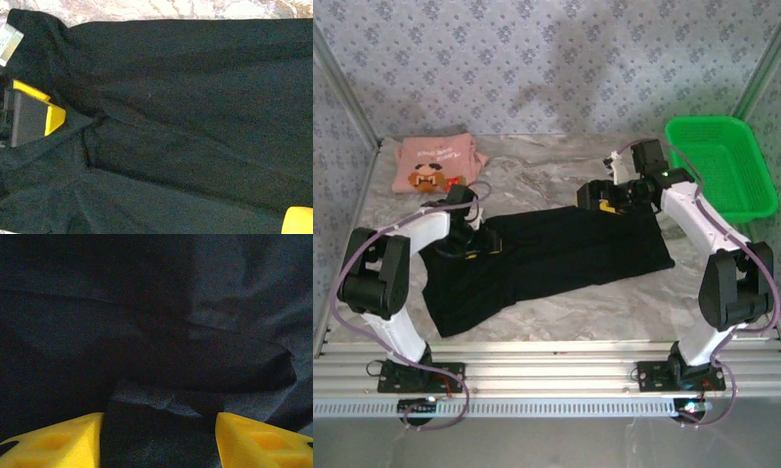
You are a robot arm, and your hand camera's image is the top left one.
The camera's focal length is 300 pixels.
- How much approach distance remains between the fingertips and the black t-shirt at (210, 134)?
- Approximately 15.7 cm.
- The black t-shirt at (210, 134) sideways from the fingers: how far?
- 6.6 cm to the right.
